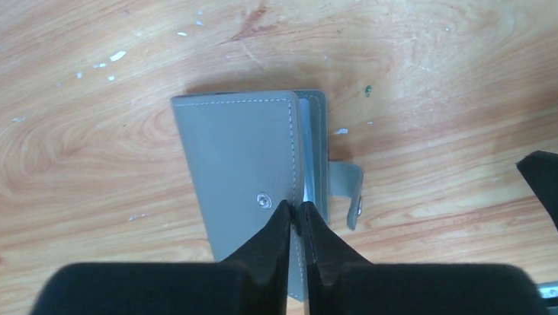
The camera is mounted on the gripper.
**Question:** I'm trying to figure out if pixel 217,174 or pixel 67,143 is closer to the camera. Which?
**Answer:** Pixel 217,174 sits closer.

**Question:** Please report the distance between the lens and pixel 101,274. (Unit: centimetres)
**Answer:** Close to 3.4 cm.

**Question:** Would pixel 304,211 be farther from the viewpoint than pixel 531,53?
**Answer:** No.

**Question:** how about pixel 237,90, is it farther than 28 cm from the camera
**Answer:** No.

